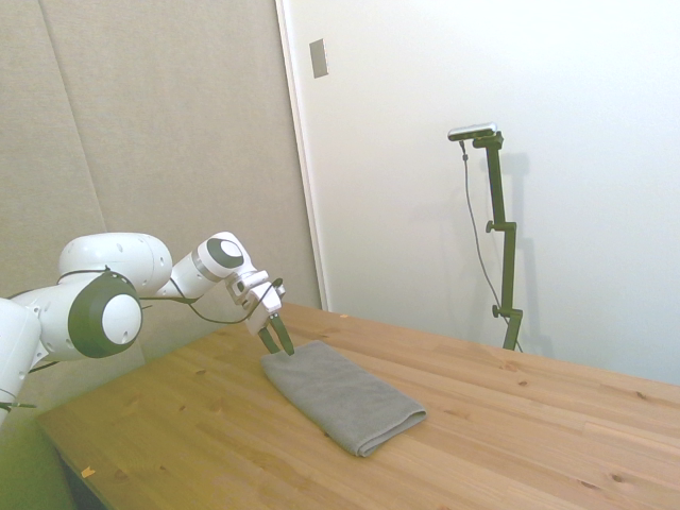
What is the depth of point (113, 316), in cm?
56.2
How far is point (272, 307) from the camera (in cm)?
93.9
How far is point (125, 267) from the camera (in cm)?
66.9
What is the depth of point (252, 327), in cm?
106.5
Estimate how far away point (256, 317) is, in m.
1.012
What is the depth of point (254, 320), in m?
1.033
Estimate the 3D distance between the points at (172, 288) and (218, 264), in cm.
11.1
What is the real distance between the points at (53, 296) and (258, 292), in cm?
42.9
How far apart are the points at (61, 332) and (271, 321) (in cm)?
46.9
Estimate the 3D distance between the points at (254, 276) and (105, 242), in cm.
36.2
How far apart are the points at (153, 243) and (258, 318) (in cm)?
34.3
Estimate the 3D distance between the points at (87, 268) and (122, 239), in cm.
8.0
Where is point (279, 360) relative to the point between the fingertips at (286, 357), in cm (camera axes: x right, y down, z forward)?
-1.9, 1.5, 3.1
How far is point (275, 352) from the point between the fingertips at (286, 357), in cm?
4.8
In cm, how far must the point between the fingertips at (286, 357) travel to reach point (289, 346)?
5.1
